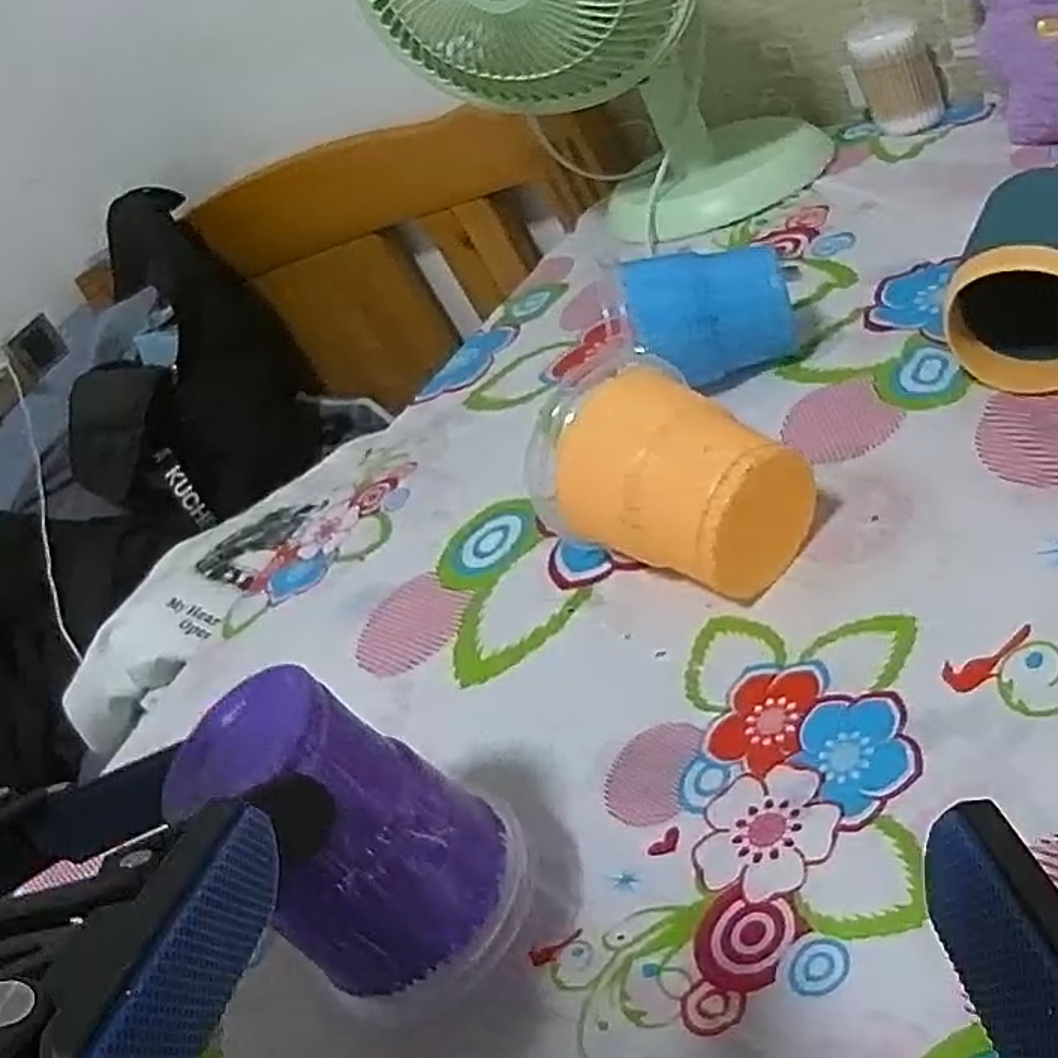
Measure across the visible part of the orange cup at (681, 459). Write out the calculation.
True span: about 5.9 cm
Opposite edges: (642, 561), (706, 397)
Span in the image = sqrt((706 - 642)^2 + (561 - 397)^2) = 176 px
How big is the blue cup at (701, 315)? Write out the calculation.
True span: about 7.0 cm
Opposite edges: (633, 335), (787, 291)
Span in the image = sqrt((787 - 633)^2 + (335 - 291)^2) = 160 px
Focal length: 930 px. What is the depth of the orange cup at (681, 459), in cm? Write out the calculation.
Depth = focal length * true span / span in the image = 930 * 5.9 / 176 = 31.2 cm
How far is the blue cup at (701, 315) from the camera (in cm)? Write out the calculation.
Depth = focal length * true span / span in the image = 930 * 7.0 / 160 = 40.7 cm
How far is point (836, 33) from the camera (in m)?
0.58
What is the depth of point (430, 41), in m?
0.51
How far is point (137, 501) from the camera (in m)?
1.01
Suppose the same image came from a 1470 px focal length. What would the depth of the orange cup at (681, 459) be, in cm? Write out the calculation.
Depth = focal length * true span / span in the image = 1470 * 5.9 / 176 = 49.3 cm
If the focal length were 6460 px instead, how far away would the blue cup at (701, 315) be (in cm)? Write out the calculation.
Depth = focal length * true span / span in the image = 6460 * 7.0 / 160 = 282.6 cm
